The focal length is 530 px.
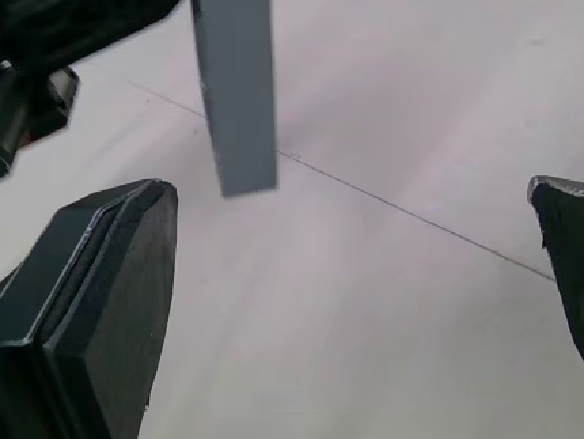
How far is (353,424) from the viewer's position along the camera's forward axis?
217mm

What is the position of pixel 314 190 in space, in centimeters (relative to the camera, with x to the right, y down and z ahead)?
(1.4, -1.7, 31.4)

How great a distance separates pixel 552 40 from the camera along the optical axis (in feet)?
1.04

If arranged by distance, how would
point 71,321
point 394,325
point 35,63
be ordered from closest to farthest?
1. point 71,321
2. point 35,63
3. point 394,325

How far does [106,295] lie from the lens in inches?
2.56

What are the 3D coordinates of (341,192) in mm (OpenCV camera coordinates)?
(29, -16, 304)

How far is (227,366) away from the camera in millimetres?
257

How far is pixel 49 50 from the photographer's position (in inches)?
5.97

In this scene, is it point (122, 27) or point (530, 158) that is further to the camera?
point (530, 158)

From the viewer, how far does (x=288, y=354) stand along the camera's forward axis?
249mm

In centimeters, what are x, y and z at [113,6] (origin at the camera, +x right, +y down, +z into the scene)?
(-5.1, -6.1, 14.9)

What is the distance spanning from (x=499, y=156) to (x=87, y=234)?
24.9 centimetres

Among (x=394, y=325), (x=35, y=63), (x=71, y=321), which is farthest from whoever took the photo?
(x=394, y=325)

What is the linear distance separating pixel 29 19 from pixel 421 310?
0.612 feet

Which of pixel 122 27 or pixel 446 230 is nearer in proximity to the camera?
pixel 122 27

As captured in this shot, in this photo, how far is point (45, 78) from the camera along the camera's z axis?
15.7 cm

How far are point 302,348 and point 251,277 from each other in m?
0.06

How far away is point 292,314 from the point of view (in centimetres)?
26.2

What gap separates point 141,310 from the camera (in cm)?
7.6

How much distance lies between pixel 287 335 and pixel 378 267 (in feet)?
0.18

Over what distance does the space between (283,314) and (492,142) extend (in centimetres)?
14.5

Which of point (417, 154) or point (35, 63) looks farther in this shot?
point (417, 154)

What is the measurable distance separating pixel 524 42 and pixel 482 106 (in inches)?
2.43
